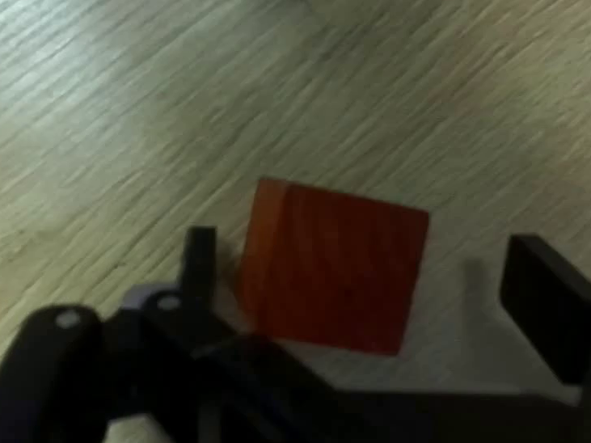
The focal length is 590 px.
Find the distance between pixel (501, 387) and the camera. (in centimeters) 20.9
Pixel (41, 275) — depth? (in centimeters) 17.3
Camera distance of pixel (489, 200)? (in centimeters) 20.3
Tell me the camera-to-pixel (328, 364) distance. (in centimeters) 19.4
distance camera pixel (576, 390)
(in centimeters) 21.5
